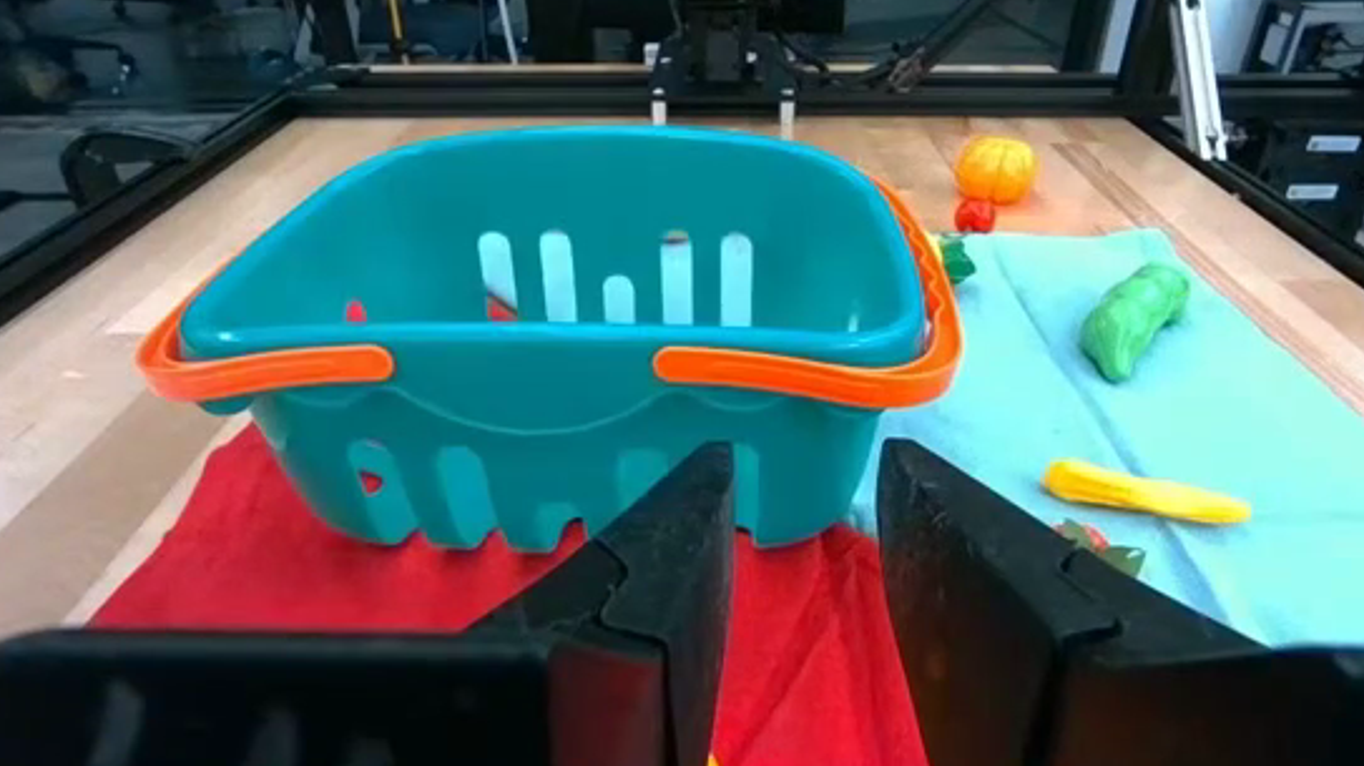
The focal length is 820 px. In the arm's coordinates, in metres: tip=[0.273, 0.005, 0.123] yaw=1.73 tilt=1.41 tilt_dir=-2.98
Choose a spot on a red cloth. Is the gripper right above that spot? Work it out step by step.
Red cloth: pixel (252, 566)
Going straight down, the gripper lands: below the image
Error right in the image ≈ -0.169 m
Error up in the image ≈ 0.107 m
Image right, in the arm's axes = (cos(yaw), sin(yaw)) = (cos(1.73), sin(1.73)) = (-0.159, 0.987)
Image up, in the arm's axes = (-sin(yaw), cos(yaw)) = (-0.987, -0.159)
Move = error right * image right + error up * image up = -0.169 * (-0.159, 0.987) + 0.107 * (-0.987, -0.159) = (-0.079, -0.184) m
New position = tip + move = (0.273, 0.005) + (-0.079, -0.184) = (0.194, -0.179) m
Distance to move = sqrt((-0.079)^2 + (-0.184)^2) = 0.200 m
Lined up (within 0.02 m)? 0.200 >= 0.02, so no
